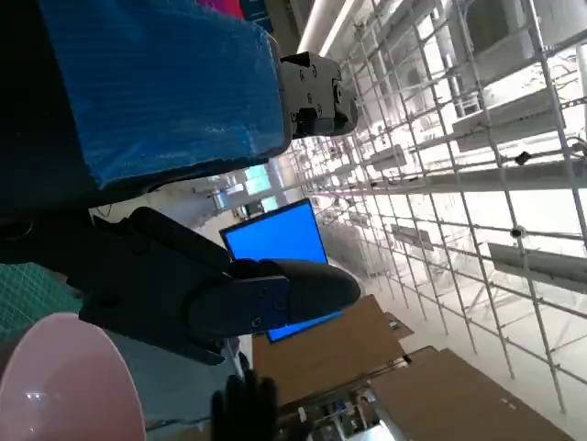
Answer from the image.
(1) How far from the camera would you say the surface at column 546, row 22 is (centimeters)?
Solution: ~215.1 cm
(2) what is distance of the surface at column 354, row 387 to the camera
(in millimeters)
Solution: ~3272 mm
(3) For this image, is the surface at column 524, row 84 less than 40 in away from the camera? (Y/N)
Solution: N
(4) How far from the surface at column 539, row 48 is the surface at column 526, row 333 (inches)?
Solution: ~91.1 in
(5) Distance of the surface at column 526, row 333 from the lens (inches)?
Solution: ~123.6 in
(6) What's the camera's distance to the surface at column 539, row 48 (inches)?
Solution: ~87.6 in
